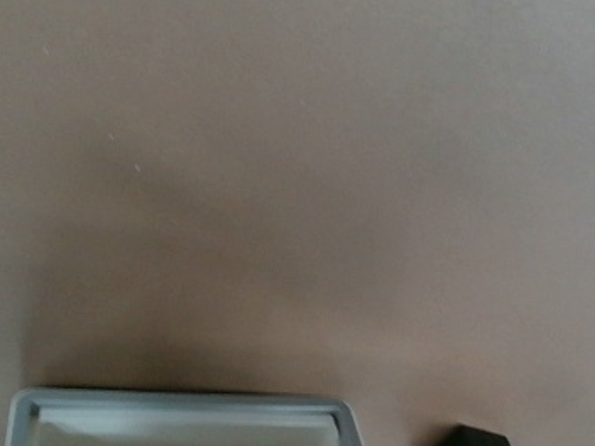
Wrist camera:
point 534,426 z distance from camera	26 inches
more distant of point 406,276 / point 32,4	point 406,276
point 379,391 camera range	23 inches
